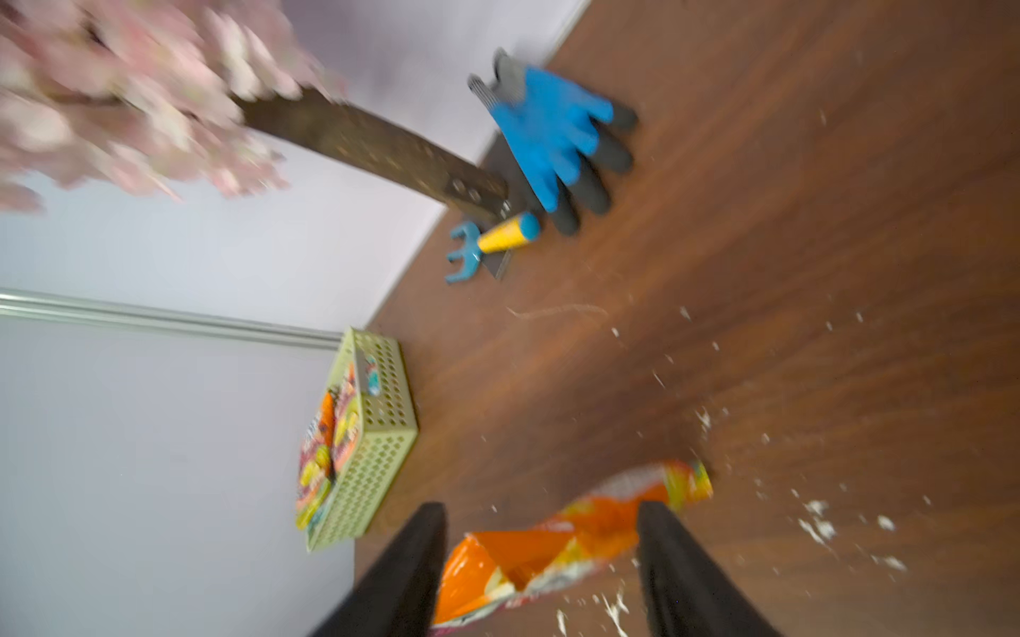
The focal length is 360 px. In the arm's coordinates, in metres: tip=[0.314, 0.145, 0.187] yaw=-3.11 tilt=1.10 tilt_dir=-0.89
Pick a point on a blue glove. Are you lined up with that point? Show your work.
Blue glove: at (550, 118)
Spot straight below the gripper: (763, 488)
Error right in the picture ≈ -0.112 m
Error up in the picture ≈ 0.305 m
Picture right, in the arm's axes = (cos(yaw), sin(yaw)) = (cos(-3.11), sin(-3.11)) = (-1.000, -0.032)
Picture up, in the arm's axes = (-sin(yaw), cos(yaw)) = (0.032, -1.000)
Move = error right × picture right + error up × picture up = -0.112 × (-1.000, -0.032) + 0.305 × (0.032, -1.000) = (0.122, -0.301) m
New position = tip + move = (0.314, 0.145) + (0.122, -0.301) = (0.436, -0.156) m
Distance to move = √(0.122² + (-0.301)²) = 0.325 m
Lined up (within 0.02 m)? 0.325 ≥ 0.02, so no
